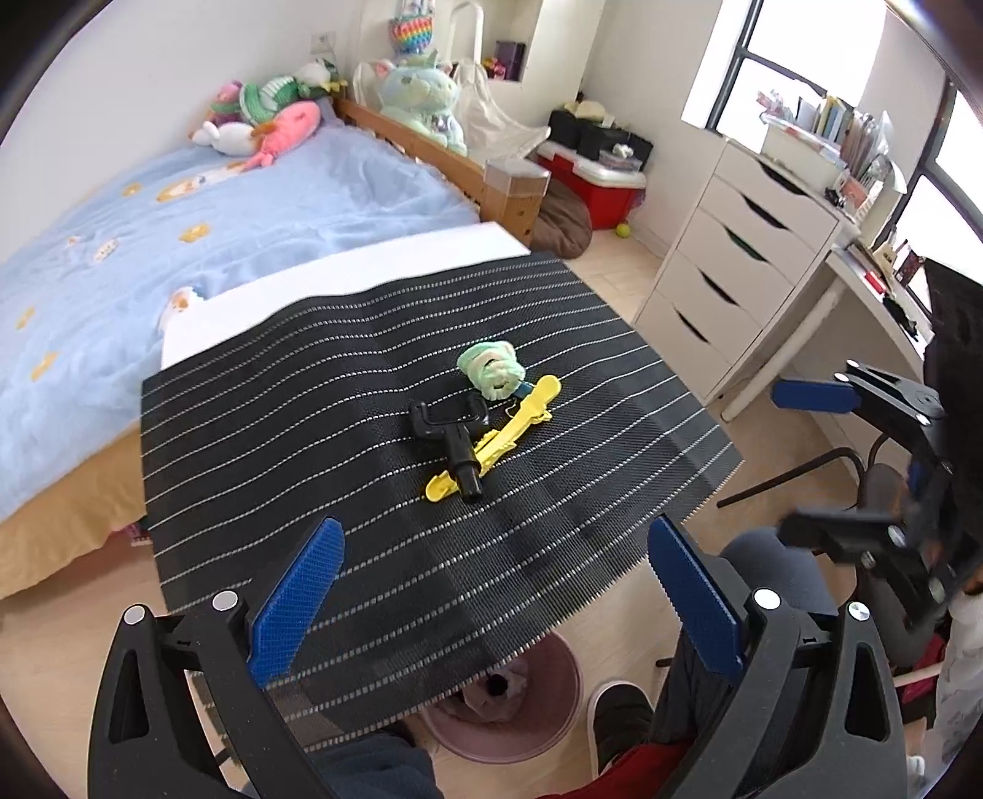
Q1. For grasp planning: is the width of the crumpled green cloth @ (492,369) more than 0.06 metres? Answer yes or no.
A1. no

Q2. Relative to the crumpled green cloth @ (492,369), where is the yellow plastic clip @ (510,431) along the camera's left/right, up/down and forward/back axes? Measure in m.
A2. 0.011 to the right; 0.039 down; 0.008 back

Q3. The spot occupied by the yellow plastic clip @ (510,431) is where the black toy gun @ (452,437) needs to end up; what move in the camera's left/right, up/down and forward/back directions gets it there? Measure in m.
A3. 0.034 to the right; 0.003 up; 0.017 forward

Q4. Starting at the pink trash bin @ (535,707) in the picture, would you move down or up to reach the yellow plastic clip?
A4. up

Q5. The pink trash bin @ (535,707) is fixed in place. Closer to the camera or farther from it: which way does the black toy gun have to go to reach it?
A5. farther

